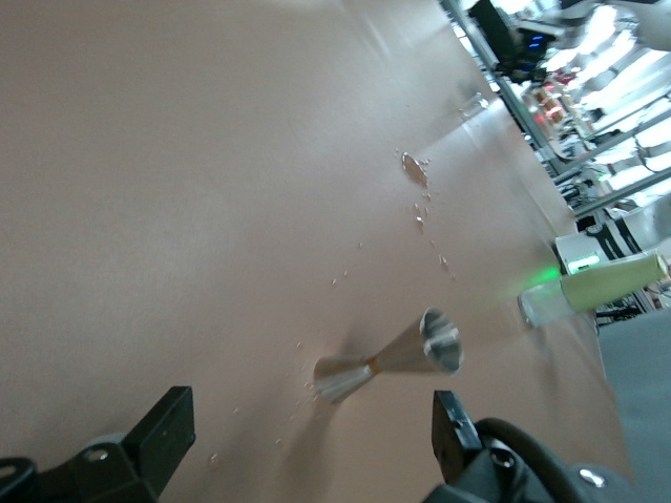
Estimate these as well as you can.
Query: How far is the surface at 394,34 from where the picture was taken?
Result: 0.966 m
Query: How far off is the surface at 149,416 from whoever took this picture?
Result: 0.127 m
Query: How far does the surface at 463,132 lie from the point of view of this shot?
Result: 1.032 m
